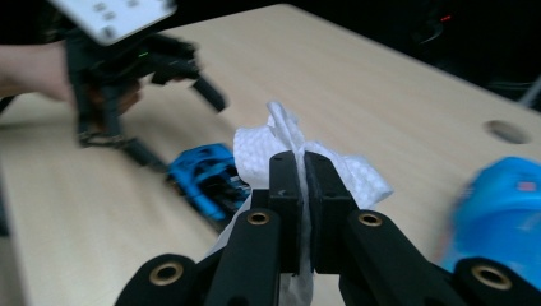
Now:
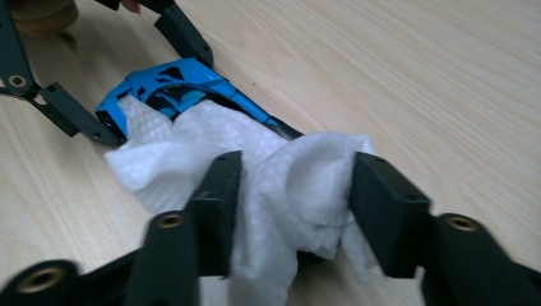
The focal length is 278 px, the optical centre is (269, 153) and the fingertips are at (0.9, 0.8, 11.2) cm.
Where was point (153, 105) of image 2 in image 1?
[197, 171]
